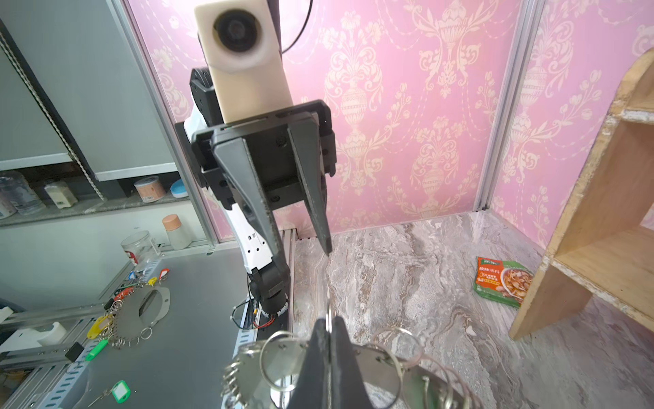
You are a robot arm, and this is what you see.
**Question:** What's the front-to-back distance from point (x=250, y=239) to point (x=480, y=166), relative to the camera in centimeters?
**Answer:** Depth difference is 34.3 cm.

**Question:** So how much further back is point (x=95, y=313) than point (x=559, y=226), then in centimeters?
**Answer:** By about 27.3 cm.

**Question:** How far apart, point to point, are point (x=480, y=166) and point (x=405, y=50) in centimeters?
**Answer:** Looks like 47.6 cm.

